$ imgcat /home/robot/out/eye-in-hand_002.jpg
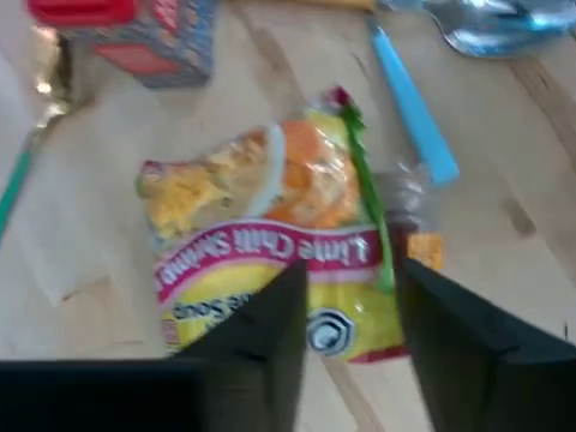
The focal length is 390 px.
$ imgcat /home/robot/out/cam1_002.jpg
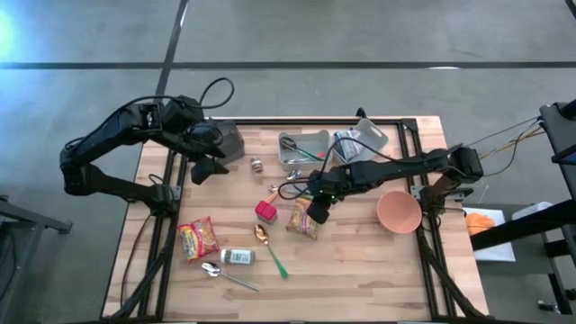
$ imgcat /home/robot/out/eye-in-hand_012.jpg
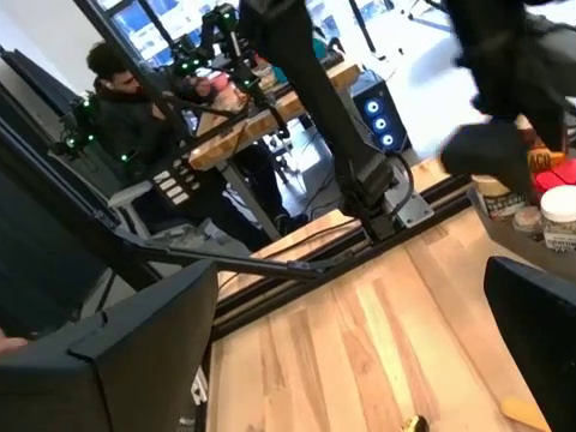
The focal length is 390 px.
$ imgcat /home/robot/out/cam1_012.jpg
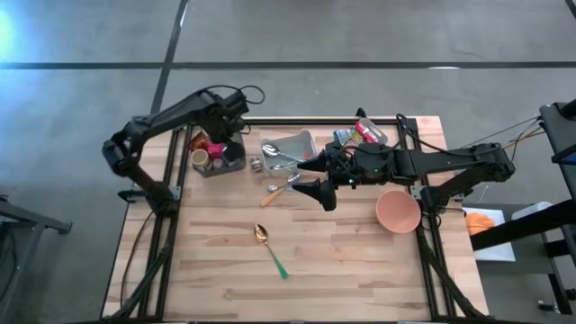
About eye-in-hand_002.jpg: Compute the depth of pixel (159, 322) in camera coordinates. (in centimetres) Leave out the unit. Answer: 23.1
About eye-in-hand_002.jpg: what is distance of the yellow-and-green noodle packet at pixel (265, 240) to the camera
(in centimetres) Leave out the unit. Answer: 15.8
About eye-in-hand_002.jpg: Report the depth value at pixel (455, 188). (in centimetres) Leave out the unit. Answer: 19.7
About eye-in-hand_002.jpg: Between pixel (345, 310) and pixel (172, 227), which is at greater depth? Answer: pixel (172, 227)
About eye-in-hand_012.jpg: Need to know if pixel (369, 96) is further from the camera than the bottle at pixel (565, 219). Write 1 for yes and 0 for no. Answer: 1
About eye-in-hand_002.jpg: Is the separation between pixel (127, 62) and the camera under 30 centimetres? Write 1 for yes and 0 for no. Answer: 1
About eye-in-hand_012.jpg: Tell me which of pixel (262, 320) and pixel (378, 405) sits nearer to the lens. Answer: pixel (378, 405)
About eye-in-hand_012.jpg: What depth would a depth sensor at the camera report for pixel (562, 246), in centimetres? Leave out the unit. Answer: 41.1
